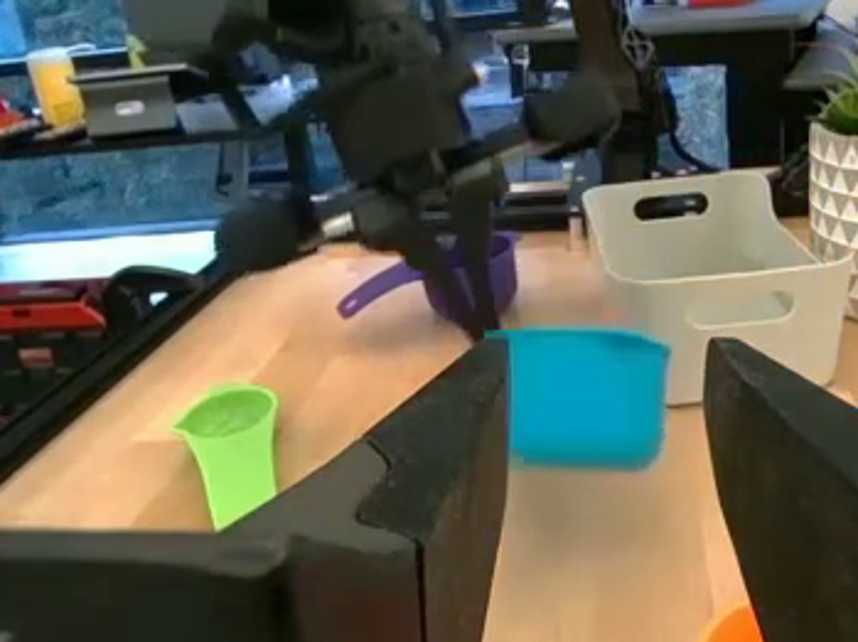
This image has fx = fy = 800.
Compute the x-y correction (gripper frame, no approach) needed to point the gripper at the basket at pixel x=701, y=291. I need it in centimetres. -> right: 8 / down: 12
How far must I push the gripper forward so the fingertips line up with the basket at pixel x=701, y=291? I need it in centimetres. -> 29
